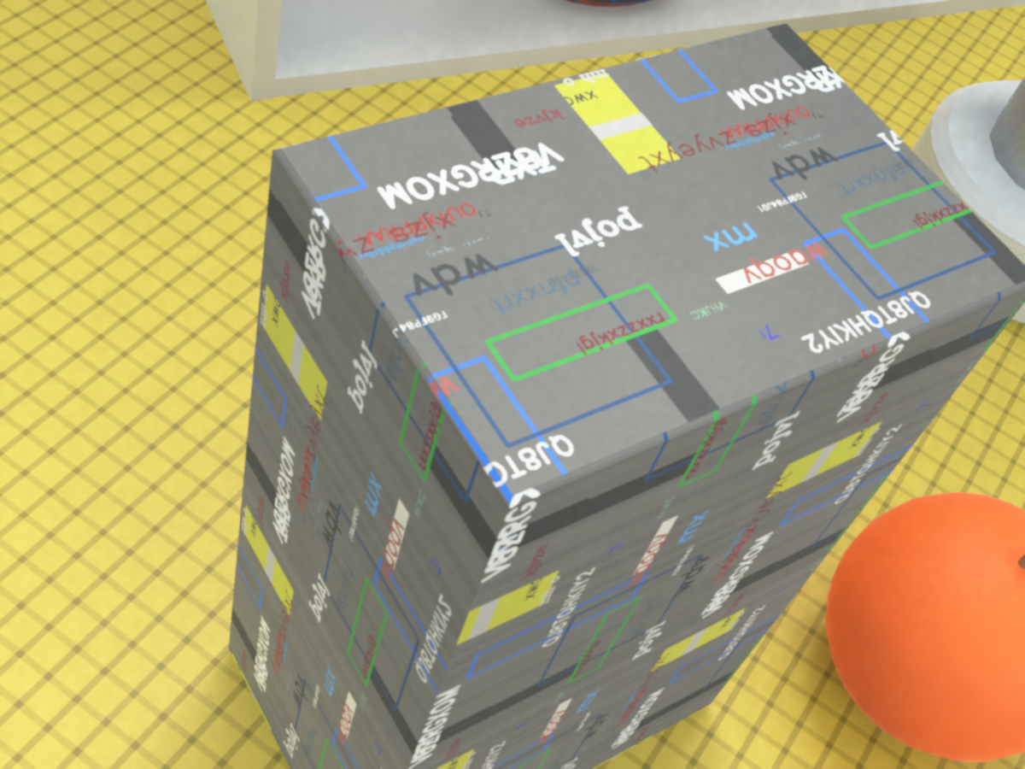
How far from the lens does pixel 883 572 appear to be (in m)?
0.290

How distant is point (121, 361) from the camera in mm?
335

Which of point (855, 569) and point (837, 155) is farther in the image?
point (855, 569)

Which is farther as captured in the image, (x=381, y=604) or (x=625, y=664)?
(x=625, y=664)

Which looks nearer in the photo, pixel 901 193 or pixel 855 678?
pixel 901 193

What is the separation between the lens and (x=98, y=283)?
34.9cm

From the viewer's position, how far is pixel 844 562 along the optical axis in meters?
0.305

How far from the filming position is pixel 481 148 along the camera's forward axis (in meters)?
0.184

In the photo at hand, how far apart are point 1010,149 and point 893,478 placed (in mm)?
114

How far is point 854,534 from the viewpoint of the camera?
350mm

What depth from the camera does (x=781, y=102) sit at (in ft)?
0.674

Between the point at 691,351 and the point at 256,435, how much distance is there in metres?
0.087

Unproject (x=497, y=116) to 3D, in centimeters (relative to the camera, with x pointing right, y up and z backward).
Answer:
(-0.2, 3.9, -18.9)

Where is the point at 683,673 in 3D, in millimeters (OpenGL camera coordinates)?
(35, -59, -268)

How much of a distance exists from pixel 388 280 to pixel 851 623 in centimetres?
17.1

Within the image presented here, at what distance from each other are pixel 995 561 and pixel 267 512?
0.513 feet

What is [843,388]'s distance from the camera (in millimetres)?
182
